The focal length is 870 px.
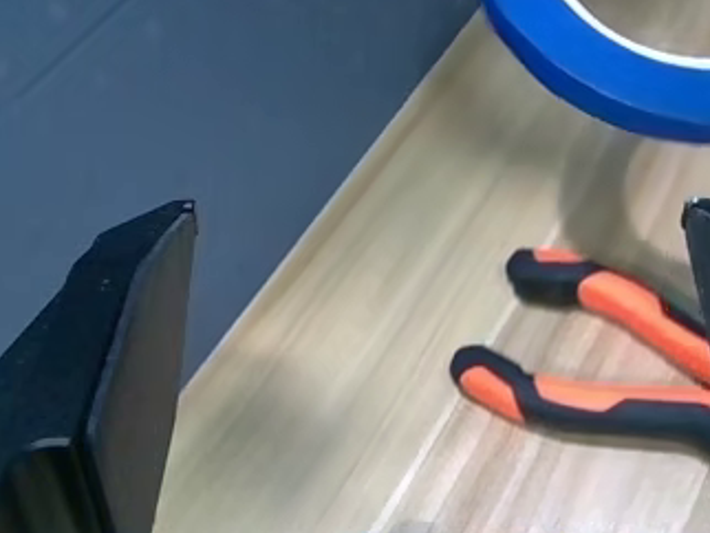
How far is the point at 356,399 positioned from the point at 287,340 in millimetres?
45

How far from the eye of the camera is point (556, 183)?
0.376 metres

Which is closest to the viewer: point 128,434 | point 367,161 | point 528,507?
point 128,434

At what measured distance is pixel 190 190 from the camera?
336 mm

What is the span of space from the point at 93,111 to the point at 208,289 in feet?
0.309

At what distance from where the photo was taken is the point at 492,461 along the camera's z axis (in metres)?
0.302

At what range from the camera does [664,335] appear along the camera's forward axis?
0.296 m

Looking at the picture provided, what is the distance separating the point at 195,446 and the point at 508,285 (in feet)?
0.454

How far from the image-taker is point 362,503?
307mm

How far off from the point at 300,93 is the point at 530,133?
4.33 inches

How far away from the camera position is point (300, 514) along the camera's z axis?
312mm

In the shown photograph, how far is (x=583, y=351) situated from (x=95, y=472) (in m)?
0.259

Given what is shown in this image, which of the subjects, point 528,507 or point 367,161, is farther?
point 367,161

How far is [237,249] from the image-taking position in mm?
367

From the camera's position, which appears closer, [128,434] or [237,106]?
[128,434]

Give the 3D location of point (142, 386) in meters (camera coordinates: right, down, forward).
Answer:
(-0.024, 0.013, 0.100)

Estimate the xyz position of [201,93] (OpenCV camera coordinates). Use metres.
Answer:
(-0.058, -0.066, 0.329)

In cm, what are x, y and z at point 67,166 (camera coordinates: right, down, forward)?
(-9.5, -3.3, 29.1)

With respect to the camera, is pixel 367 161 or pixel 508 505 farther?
pixel 367 161

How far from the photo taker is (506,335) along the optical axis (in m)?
0.334

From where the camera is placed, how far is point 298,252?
1.295 feet

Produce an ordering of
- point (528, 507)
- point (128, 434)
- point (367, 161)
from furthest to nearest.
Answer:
point (367, 161) > point (528, 507) > point (128, 434)
